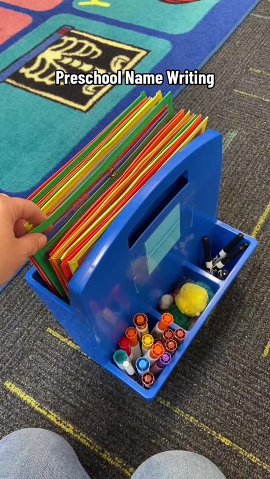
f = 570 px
What's the minimum gripper opening that fits around the yellow pom pom seen at <191, 299>? Reply in plain English.
Answer:
Maybe 4.4 cm.
From the image, estimate how long the blue plastic caddy seen at <149, 257> really is. Reply in plain English.
Answer:
Estimated 31.8 cm.
closer one? the black dry erase marker seen at <207, 255> / the blue plastic caddy seen at <149, 257>
Reply in plain English.
Answer:
I'd say the blue plastic caddy.
